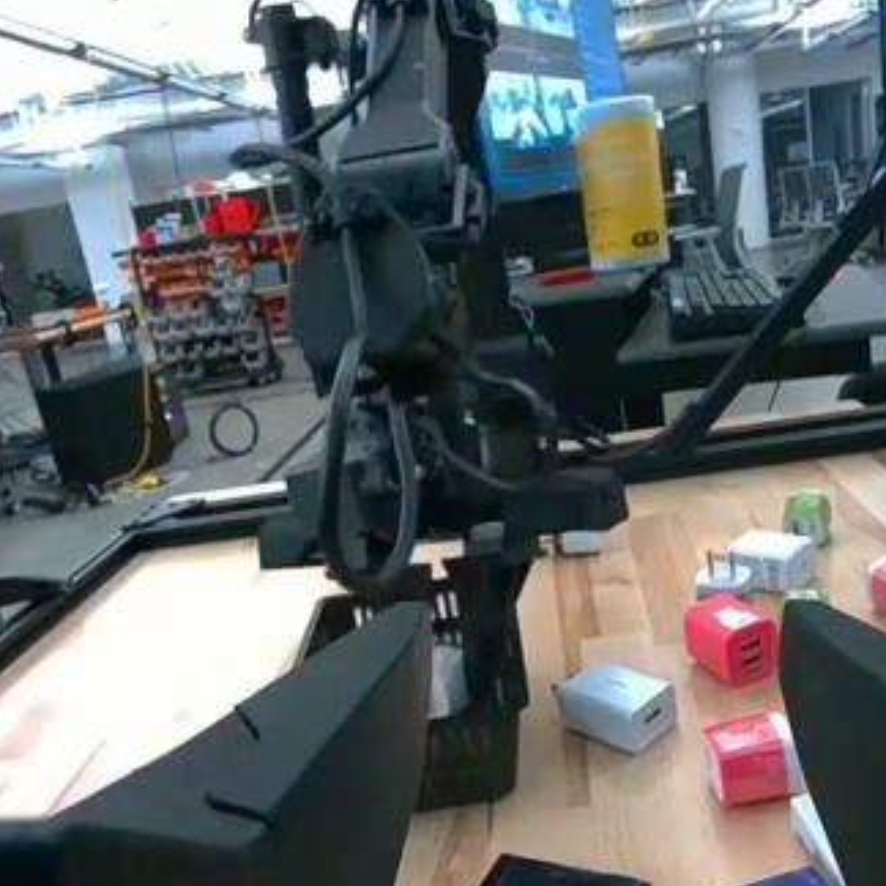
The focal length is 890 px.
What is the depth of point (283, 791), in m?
0.06
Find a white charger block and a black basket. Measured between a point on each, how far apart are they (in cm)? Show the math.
White charger block: at (616, 701), depth: about 42.0 cm
Black basket: at (471, 739), depth: about 39.1 cm
Offset across the image: about 6.7 cm
Depth offset = 42.0 - 39.1 = 2.9 cm
Straight-line distance = sqrt(offset across the image^2 + depth offset^2) = sqrt(6.7^2 + 2.9^2) = 7.3 cm
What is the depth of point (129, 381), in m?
3.70
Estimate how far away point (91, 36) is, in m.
4.19
